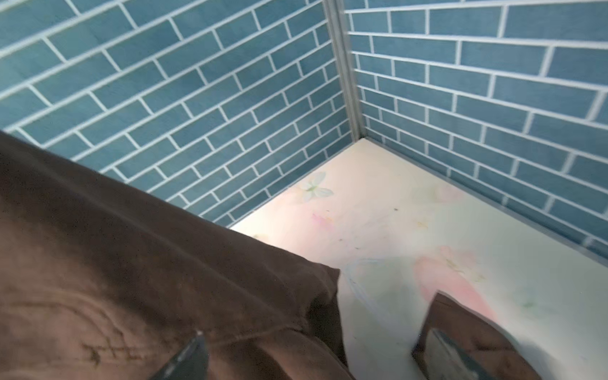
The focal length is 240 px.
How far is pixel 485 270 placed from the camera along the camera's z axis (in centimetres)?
37.8

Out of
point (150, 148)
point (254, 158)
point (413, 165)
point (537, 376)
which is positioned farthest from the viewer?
point (254, 158)

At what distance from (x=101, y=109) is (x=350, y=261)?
559 mm

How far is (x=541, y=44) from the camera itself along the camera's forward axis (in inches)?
11.97

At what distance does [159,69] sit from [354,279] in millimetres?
542

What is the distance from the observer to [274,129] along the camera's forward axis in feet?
2.140

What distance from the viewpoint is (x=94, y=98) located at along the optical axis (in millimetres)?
487

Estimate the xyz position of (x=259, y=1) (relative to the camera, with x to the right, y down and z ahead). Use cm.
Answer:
(-8.9, -36.2, 52.9)

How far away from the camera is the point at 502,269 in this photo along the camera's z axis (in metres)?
0.369

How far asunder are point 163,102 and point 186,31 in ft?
0.451

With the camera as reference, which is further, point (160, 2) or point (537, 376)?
point (160, 2)

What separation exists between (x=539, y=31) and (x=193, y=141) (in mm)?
625

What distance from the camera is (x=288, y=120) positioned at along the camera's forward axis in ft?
2.159

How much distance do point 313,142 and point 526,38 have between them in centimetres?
47.9

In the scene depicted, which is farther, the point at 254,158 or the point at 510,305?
the point at 254,158

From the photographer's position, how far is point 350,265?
46.6 cm

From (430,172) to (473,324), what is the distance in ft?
1.085

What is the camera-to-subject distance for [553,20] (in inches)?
11.17

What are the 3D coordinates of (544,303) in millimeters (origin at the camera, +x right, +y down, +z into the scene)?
(343, 151, 321)

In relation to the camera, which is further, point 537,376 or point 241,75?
point 241,75

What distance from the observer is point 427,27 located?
43.1cm

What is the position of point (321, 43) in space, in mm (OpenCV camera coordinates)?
(44, -332, 611)

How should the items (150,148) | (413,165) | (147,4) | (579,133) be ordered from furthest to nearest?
1. (413,165)
2. (150,148)
3. (147,4)
4. (579,133)
